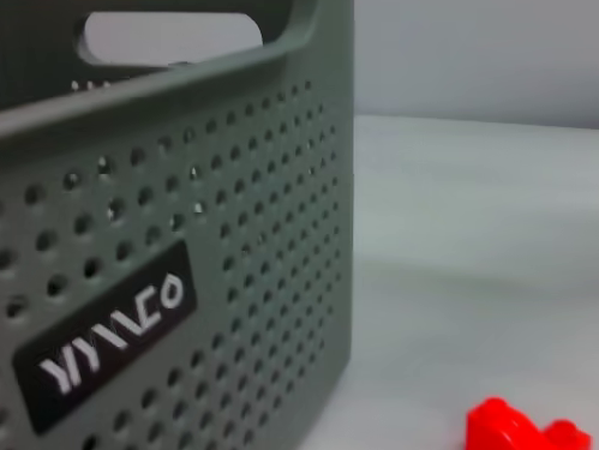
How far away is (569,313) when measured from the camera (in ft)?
1.26

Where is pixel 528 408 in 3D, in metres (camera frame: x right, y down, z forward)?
(0.097, 0.078, 0.309)

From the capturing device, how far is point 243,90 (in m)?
0.21

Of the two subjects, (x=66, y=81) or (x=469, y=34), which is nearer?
(x=66, y=81)

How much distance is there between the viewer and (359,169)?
0.65 meters

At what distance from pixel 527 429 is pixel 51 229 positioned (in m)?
0.19

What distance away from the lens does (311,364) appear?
278mm

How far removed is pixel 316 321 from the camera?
0.28m

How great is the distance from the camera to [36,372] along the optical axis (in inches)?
6.07

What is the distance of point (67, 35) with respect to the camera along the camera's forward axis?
38.8 cm

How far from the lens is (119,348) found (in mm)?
175

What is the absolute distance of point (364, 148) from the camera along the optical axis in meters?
0.71

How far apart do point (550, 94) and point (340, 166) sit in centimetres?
54.3

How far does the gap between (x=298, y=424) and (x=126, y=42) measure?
0.67 m

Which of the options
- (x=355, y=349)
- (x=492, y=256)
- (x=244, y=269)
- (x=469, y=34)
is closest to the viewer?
(x=244, y=269)

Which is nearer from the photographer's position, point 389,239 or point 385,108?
point 389,239

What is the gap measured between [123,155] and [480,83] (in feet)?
2.21

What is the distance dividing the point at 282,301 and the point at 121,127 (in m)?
0.10

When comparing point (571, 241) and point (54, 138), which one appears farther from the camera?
point (571, 241)

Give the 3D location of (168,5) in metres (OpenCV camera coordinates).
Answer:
(-0.063, -0.106, 0.357)

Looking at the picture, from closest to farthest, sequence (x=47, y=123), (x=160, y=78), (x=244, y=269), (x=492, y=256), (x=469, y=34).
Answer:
(x=47, y=123) → (x=160, y=78) → (x=244, y=269) → (x=492, y=256) → (x=469, y=34)

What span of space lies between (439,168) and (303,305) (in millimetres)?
398

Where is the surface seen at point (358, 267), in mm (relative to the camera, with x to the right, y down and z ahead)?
(37, 26, 452)
